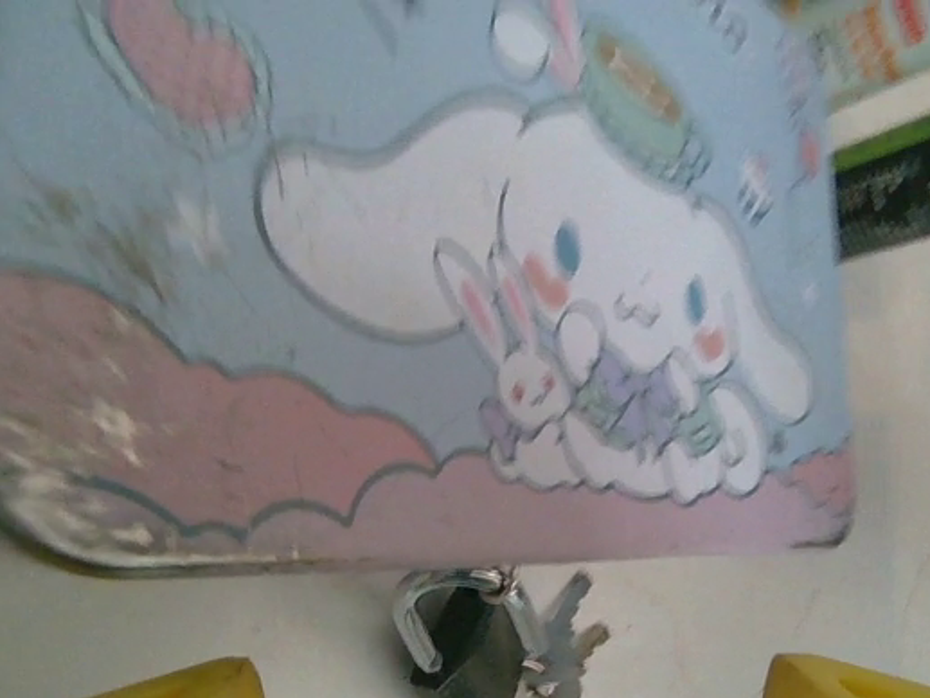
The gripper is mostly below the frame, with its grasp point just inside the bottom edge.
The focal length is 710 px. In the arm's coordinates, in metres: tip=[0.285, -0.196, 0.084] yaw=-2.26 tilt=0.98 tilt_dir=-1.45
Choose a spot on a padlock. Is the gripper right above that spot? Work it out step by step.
Padlock: at (477, 648)
Where the gripper would land: (264, 654)
Error right in the image ≈ 0.039 m
Error up in the image ≈ 0.000 m
Image right, in the arm's axes = (cos(yaw), sin(yaw)) = (cos(-2.26), sin(-2.26)) = (-0.636, -0.772)
Image up, in the arm's axes = (-sin(yaw), cos(yaw)) = (0.772, -0.636)
Move = error right * image right + error up * image up = 0.039 * (-0.636, -0.772) + 0.000 * (0.772, -0.636) = (-0.025, -0.030) m
Target = tip + move = (0.285, -0.196) + (-0.025, -0.030) = (0.260, -0.226) m
Length of the move = sqrt((-0.025)^2 + (-0.030)^2) = 0.039 m
Lined up (within 0.02 m)? 0.039 >= 0.02, so no
